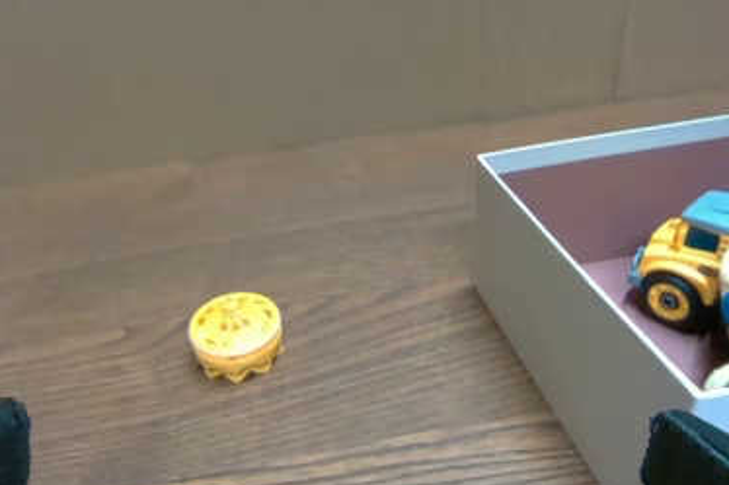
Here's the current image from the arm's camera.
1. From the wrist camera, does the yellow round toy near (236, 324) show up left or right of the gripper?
Hmm, left.
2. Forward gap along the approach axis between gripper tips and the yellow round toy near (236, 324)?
The yellow round toy near (236, 324) is 21.4 centimeters ahead.
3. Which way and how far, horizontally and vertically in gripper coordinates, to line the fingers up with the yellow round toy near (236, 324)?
Aligning the claw with the yellow round toy near (236, 324) in the end effector's frame takes 5.7 centimeters to the left and 13.8 centimeters down.
